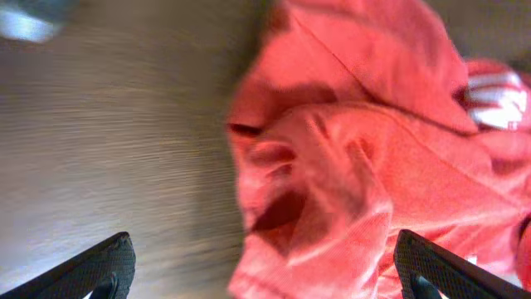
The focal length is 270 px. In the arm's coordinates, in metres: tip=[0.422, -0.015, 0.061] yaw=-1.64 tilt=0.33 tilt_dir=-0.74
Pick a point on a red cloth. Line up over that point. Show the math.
Red cloth: pixel (367, 159)
Where the gripper would land: (247, 203)
Gap right in the image ~ 0.055 m
Gap up in the image ~ 0.024 m
Image right, in the arm's axes = (cos(yaw), sin(yaw)) = (cos(-1.64), sin(-1.64)) = (-0.069, -0.998)
Image up, in the arm's axes = (-sin(yaw), cos(yaw)) = (0.998, -0.069)
Move = gap right * image right + gap up * image up = 0.055 * (-0.069, -0.998) + 0.024 * (0.998, -0.069) = (0.020, -0.057) m
Goal = tip + move = (0.422, -0.015) + (0.020, -0.057) = (0.442, -0.072) m
Distance to move = sqrt(0.020**2 + (-0.057)**2) = 0.060 m
Lined up before the move (within 0.02 m)? 0.060 >= 0.02, so no
